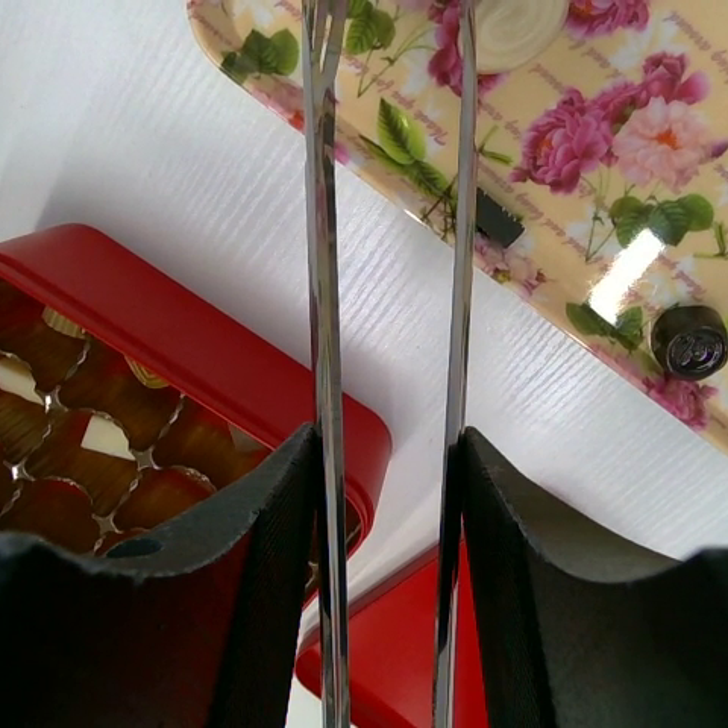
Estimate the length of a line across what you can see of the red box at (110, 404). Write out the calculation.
Actual span ≈ 12.3 cm
Edges: (101, 535), (123, 247)
Span in pixels = √((123 − 101)² + (535 − 247)²) = 289 px
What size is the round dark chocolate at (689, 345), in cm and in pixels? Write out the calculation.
Actual span ≈ 2.8 cm
Edges: (689, 307), (689, 379)
Span in pixels = 379 − 307 = 72 px
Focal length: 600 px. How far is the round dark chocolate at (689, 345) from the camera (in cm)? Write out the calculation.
Depth = focal length × actual span ÷ span in pixels = 600 × 2.8 ÷ 72 = 23.3 cm
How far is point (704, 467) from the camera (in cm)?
26.2
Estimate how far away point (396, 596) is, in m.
0.308
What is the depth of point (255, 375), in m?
0.239
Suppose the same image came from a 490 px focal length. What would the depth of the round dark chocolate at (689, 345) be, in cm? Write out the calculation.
Depth = focal length × actual span ÷ span in pixels = 490 × 2.8 ÷ 72 = 19.1 cm
